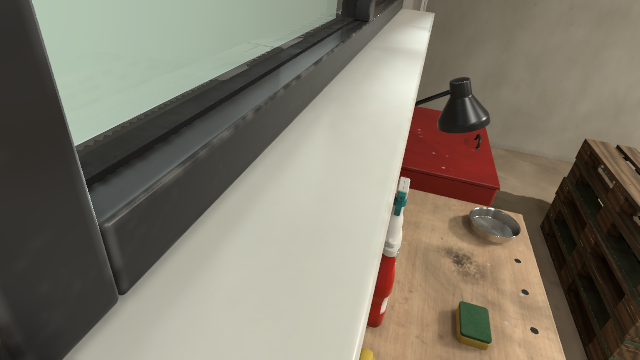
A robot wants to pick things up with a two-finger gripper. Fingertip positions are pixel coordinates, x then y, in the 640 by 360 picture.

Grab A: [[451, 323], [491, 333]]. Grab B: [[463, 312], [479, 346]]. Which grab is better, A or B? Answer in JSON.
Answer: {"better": "A", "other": "too_narrow"}

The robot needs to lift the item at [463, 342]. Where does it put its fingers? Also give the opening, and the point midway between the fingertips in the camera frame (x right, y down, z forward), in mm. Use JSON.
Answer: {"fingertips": [[452, 326], [492, 347]], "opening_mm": 88, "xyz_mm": [334, 346, 806]}

